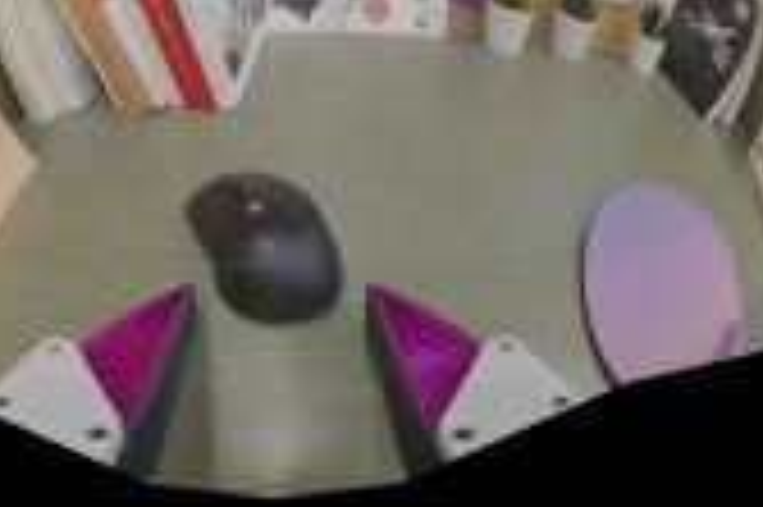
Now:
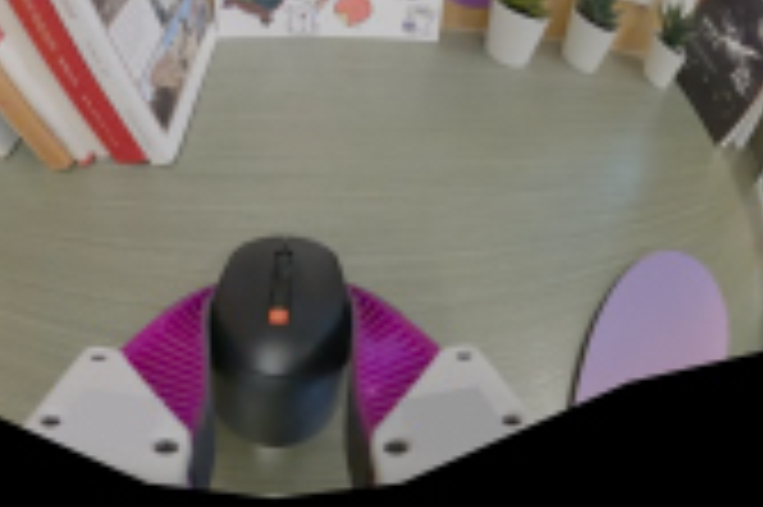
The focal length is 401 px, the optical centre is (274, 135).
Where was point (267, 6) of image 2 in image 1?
[307, 6]
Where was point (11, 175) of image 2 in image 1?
[87, 123]
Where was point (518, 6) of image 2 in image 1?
[508, 2]
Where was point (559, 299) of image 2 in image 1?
[554, 205]
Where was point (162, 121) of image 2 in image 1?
[232, 72]
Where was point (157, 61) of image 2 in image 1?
[229, 30]
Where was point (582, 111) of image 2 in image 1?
[567, 86]
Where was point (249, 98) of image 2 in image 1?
[294, 70]
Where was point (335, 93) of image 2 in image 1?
[363, 68]
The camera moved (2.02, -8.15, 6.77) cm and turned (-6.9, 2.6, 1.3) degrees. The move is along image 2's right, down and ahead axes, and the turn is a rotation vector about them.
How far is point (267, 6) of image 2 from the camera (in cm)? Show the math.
In image 1: (307, 6)
Lens distortion: small
Corrected for the turn = (307, 6) rotated by (6.9, -2.6, -1.3) degrees = (286, -50)
Disparity in y = -50 - 6 = -56 px
Pixels from centre = -50 - 135 = -185 px
Depth = (focal length × move down - pixels from centre × move ahead) / disparity = (401 × (-8.15) - (-185) × 6.77) / (-56) = (-3268.15 - (-1252.45)) / (-56) = -2015.7 / (-56) = 36.0 cm
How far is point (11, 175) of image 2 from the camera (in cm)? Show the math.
In image 1: (87, 123)
Lens distortion: too large to triangulate
Depth ≈ 26.9 cm
